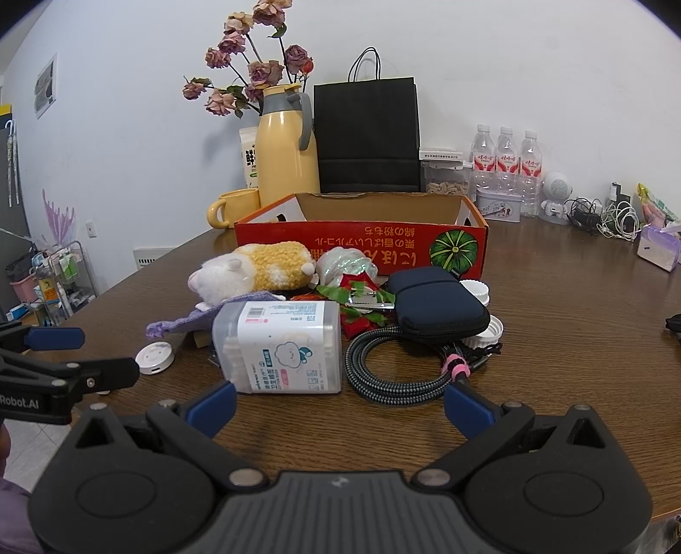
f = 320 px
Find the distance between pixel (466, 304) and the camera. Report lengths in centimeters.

24.0 centimeters or so.

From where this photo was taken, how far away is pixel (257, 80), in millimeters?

The camera is 617 millimeters from pixel (257, 80).

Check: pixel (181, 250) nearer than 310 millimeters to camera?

no

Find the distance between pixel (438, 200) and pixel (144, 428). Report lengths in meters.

I'd say 0.566 meters.

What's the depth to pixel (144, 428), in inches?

2.7 inches from the camera.

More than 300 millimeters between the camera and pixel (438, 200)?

yes

